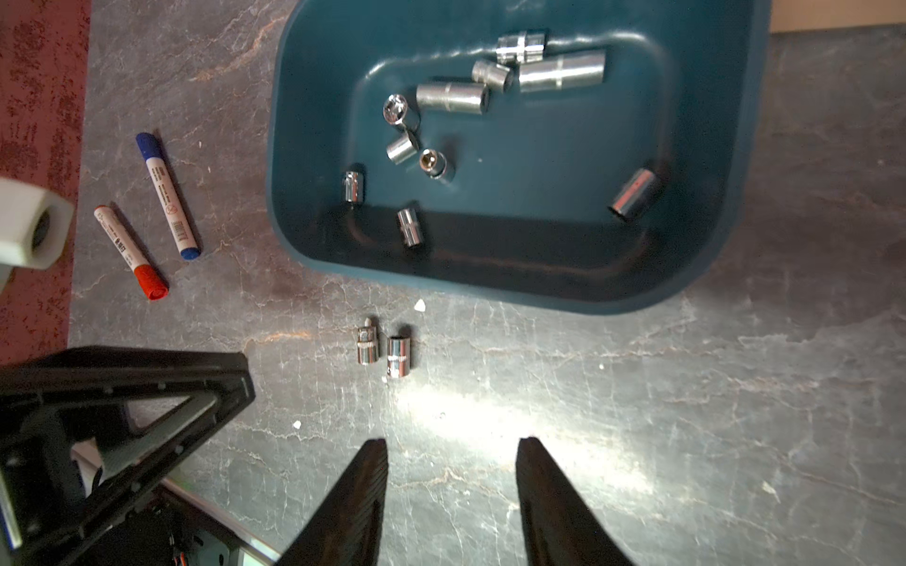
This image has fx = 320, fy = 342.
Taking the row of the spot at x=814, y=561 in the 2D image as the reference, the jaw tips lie above it.
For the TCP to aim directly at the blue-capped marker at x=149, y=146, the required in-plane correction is 32.0 centimetres to the left and 5.4 centimetres up.
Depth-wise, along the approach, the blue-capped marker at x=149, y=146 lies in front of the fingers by 29.6 centimetres.
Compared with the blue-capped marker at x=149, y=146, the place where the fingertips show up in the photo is lower.
